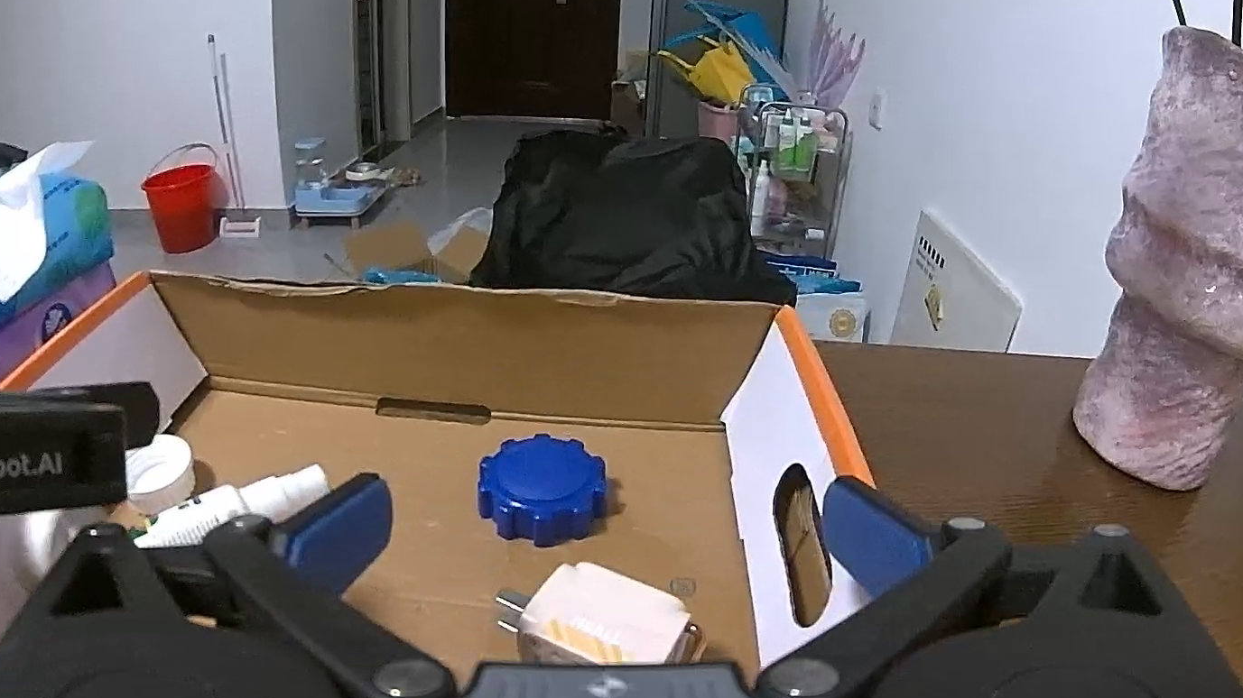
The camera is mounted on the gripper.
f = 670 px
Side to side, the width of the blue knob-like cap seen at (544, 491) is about 2 inches.
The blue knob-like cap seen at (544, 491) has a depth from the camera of 10 inches.
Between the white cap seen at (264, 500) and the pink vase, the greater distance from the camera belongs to the pink vase.
